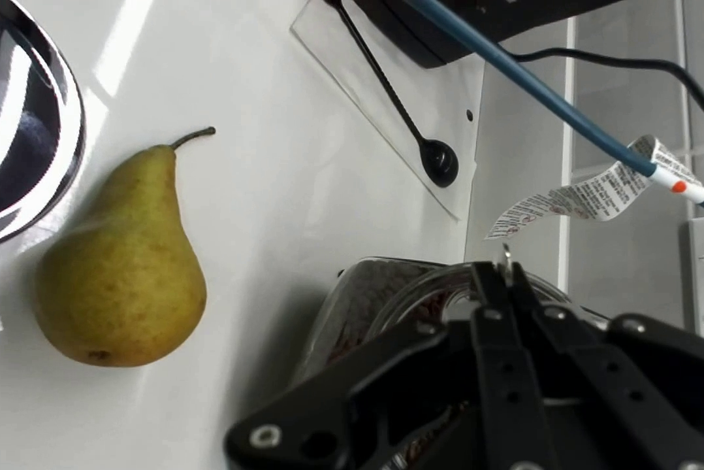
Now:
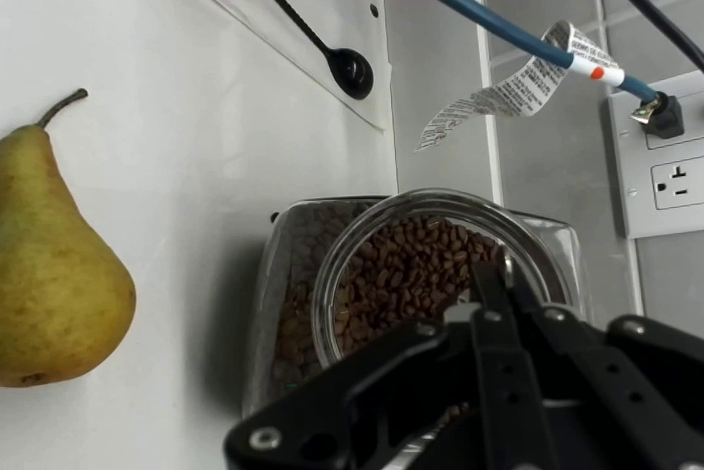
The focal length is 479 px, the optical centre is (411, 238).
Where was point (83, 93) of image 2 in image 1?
[212, 130]
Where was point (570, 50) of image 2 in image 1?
[653, 161]
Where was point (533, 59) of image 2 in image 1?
[616, 165]
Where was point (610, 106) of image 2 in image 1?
[690, 230]
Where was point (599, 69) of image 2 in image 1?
[681, 183]
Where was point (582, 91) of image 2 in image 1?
[662, 212]
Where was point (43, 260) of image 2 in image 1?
[142, 249]
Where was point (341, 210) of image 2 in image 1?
[406, 270]
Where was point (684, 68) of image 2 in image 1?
out of view
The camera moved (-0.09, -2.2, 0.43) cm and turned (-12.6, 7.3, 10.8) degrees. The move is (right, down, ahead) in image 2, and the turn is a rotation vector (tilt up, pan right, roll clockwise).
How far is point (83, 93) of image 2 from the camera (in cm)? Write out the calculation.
Same point in image 1: (212, 130)
Lens distortion: small
Without the rotation = (212, 130) rotated by (12.6, -7.3, -10.8) degrees = (88, 53)
Parallax in y = 53 − 93 = -40 px
Pixels from centre = 53 − 238 = -185 px
Depth = (focal length × move down − pixels from centre × move ahead) / parallax = (479 × (-2.2) − (-185) × 0.43) / (-40) = (-1053.8 − (-79.55)) / (-40) = -974.25 / (-40) = 24.4 cm
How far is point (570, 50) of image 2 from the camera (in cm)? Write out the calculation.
Same point in image 1: (653, 161)
Lens distortion: small
Without the rotation = (653, 161) rotated by (12.6, -7.3, -10.8) degrees = (566, 15)
Parallax in y = 15 − 50 = -35 px
Pixels from centre = 15 − 238 = -223 px
Depth = (focal length × move down − pixels from centre × move ahead) / parallax = (479 × (-2.2) − (-223) × 0.43) / (-35) = (-1053.8 − (-95.89)) / (-35) = -957.91 / (-35) = 27.4 cm
